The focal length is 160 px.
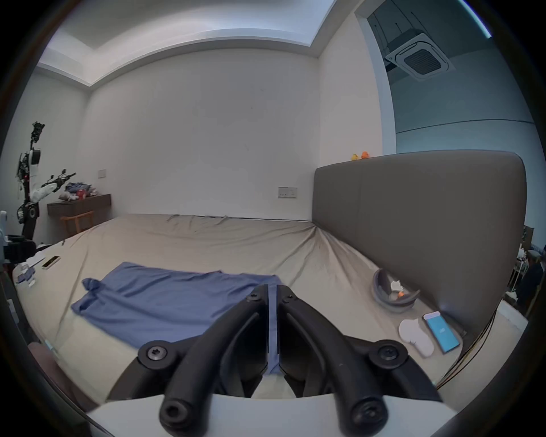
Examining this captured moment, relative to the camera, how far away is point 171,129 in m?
1.186

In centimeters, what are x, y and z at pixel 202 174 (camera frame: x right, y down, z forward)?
(-63.4, -40.0, 132.8)

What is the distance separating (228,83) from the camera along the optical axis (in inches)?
45.29

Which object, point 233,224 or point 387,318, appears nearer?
point 387,318

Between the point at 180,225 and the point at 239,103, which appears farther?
the point at 239,103

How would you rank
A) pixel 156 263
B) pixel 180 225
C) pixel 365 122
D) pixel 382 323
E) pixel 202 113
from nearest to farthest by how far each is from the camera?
pixel 382 323
pixel 156 263
pixel 365 122
pixel 180 225
pixel 202 113

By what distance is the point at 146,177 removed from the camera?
4.092 feet

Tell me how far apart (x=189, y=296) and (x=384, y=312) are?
0.574 meters

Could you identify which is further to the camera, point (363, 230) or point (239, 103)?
point (239, 103)

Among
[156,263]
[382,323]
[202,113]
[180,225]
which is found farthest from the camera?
[202,113]

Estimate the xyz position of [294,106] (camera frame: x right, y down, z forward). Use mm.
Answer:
(198, -1051, 1273)

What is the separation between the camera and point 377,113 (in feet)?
2.025

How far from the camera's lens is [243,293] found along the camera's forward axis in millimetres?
429

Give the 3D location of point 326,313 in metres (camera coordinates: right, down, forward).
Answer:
(0.142, 0.253, 0.371)

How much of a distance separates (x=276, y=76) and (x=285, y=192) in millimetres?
1190

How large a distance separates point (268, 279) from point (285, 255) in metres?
0.228

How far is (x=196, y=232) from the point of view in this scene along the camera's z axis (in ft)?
3.137

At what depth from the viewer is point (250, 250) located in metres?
0.771

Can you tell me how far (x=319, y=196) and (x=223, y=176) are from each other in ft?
2.776

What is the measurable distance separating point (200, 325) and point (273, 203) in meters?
1.234

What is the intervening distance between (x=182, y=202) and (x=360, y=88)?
5.511 ft

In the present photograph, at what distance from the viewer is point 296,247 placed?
822 millimetres

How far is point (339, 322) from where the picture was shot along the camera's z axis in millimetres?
334
